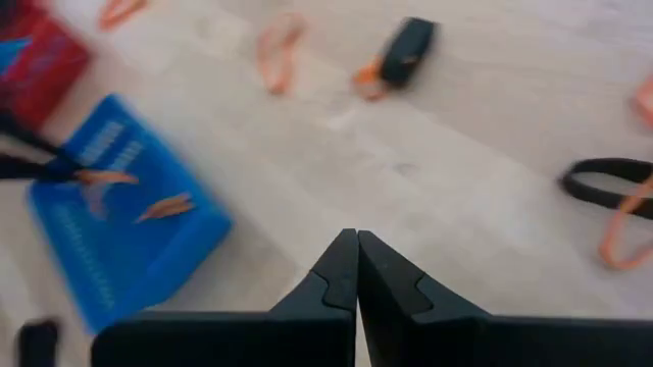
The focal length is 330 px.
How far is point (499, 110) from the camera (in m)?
0.219
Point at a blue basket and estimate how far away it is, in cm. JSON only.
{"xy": [128, 261], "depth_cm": 27.9}
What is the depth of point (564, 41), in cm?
21.6
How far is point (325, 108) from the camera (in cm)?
26.3
